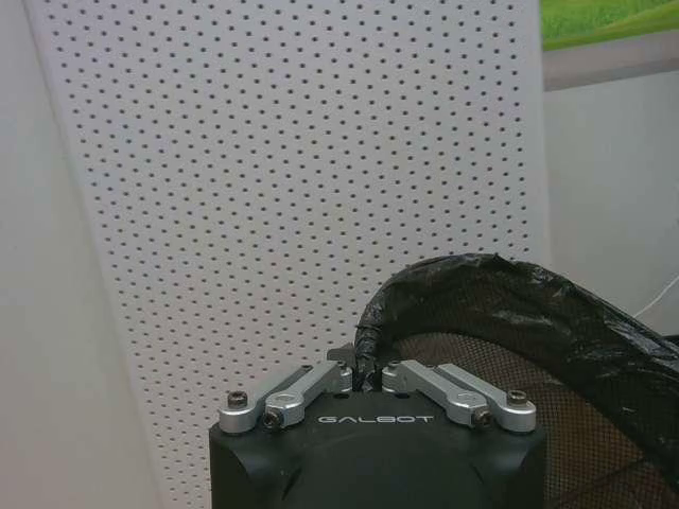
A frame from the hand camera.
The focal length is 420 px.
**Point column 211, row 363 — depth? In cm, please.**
51.2 centimeters.

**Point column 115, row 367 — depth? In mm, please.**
569 millimeters.

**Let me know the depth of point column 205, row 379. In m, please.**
0.516 meters.

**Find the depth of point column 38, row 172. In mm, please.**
522 millimeters.

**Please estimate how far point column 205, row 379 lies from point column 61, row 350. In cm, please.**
22.2 centimeters.

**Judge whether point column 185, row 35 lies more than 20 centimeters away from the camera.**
Yes.

